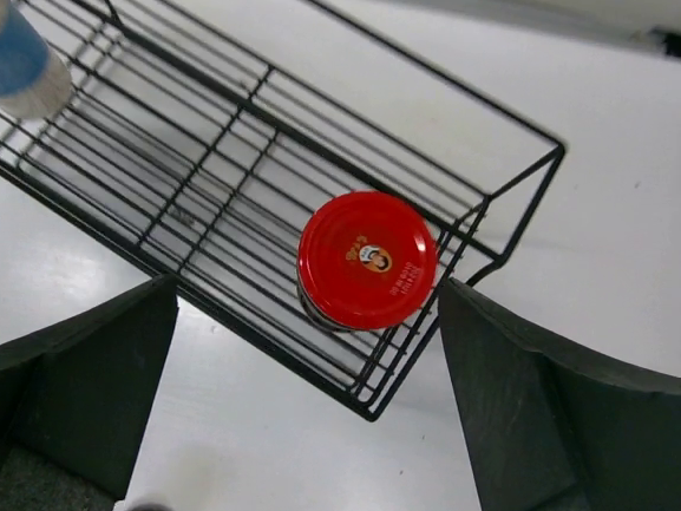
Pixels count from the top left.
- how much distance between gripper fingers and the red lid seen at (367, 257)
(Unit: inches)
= 2.9
